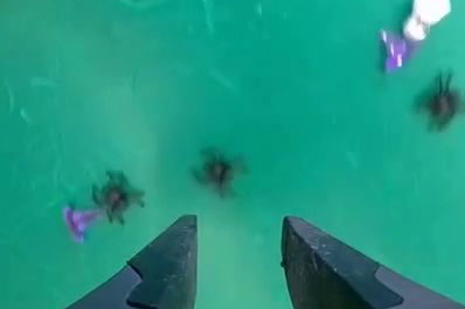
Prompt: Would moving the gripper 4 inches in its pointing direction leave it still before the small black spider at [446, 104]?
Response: yep

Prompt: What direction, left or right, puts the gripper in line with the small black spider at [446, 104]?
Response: With respect to the fingers, the small black spider at [446, 104] is located on the right.

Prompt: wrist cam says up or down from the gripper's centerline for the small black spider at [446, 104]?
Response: To line up on the small black spider at [446, 104], the camera view shows the gripper should go up.

